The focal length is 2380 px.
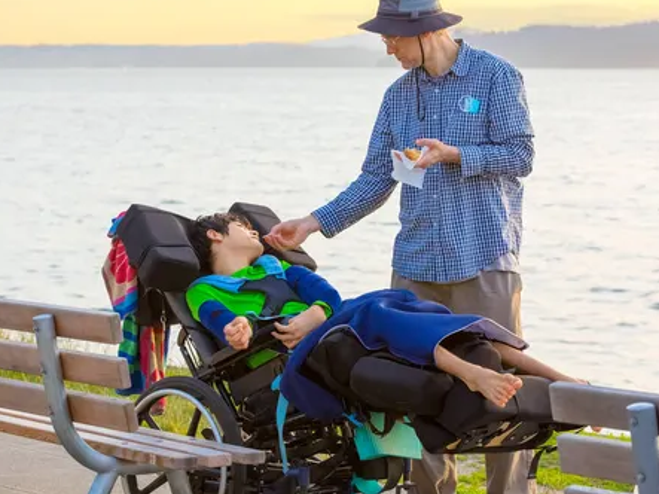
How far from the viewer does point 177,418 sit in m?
11.4

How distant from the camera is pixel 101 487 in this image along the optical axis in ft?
23.8

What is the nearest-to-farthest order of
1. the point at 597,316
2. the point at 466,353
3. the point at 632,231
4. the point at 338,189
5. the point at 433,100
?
the point at 466,353, the point at 433,100, the point at 597,316, the point at 632,231, the point at 338,189

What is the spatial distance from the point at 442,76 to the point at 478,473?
2.38 meters

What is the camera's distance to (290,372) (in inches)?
286

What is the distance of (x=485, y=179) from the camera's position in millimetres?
8272

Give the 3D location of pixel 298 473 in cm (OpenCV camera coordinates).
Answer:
(-10, 71, 750)

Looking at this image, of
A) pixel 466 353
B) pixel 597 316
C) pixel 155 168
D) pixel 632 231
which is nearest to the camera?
pixel 466 353

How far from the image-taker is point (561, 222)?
48.1m

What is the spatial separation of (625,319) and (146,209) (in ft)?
75.8

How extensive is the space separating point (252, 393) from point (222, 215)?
101 centimetres

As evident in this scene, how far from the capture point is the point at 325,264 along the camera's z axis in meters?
38.2

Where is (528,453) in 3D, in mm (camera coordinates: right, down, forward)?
(690, 713, 8264)

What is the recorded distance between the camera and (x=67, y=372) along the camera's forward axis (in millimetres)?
7192

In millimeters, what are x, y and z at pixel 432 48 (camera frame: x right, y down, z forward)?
(358, -693, 8320)

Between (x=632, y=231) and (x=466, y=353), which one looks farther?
(x=632, y=231)

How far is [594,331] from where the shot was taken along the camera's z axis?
1168 inches

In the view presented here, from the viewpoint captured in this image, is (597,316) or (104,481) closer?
(104,481)

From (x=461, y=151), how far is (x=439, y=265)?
45 centimetres

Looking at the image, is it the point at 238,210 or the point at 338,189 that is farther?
the point at 338,189

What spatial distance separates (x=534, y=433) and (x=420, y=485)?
1.23 meters

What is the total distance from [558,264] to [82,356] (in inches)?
1275

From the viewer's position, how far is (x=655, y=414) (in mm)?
5000
